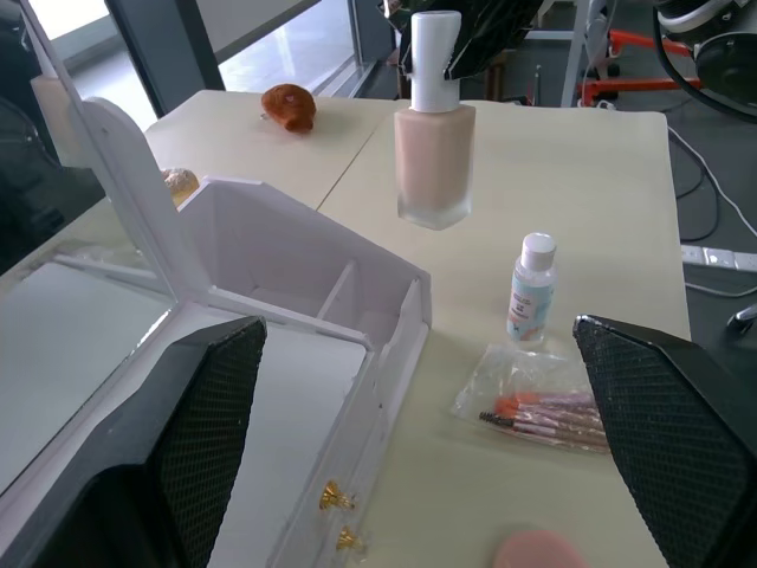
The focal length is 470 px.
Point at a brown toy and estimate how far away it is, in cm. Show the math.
Position in the image: (290, 104)
Endpoints: (271, 89), (313, 123)
Span in pixels = sqrt((313 - 271)^2 + (123 - 89)^2) = 54 px
Actual span ≈ 8.4 cm
Distance = focal length * actual span / span in pixels = 470 * 8.4 / 54 = 73.1 cm
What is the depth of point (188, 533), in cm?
6.4
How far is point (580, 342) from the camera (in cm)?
10.0
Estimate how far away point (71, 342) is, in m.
0.24
